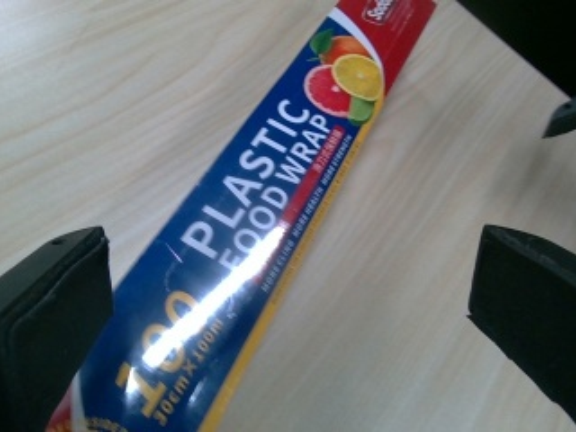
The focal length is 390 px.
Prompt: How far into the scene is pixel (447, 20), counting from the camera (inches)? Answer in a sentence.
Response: Pixel (447, 20) sits 13.8 in from the camera.

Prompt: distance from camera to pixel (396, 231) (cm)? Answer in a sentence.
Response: Relative to the camera, pixel (396, 231) sits at a depth of 23.7 cm.

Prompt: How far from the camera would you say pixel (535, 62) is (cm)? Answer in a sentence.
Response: The range from the camera to pixel (535, 62) is 38.3 cm.

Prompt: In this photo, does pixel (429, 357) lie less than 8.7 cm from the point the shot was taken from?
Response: No.

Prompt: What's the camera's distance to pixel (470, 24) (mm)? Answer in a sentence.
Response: Relative to the camera, pixel (470, 24) sits at a depth of 361 mm.

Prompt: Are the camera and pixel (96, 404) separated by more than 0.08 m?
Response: Yes.

